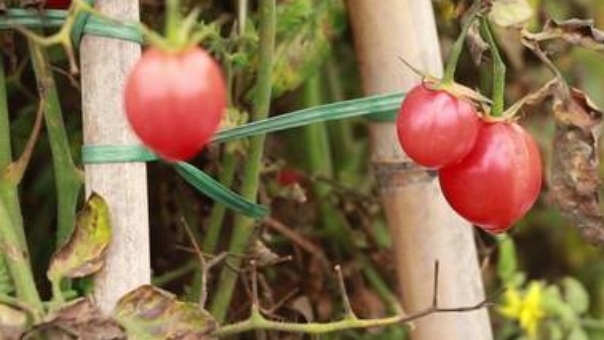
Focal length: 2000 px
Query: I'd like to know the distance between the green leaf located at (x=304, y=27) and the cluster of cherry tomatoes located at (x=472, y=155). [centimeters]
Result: Estimated: 13.4 cm.
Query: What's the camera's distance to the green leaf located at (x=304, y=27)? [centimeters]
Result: It's roughly 69.7 cm from the lens.
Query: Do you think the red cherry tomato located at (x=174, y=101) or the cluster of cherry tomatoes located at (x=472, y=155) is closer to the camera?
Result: It's the red cherry tomato.
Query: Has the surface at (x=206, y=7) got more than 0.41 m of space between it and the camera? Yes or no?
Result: Yes.
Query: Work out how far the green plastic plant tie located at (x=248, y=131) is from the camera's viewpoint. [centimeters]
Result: Estimated at 60.2 cm.
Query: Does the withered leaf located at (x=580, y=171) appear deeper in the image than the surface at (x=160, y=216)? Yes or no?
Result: No.
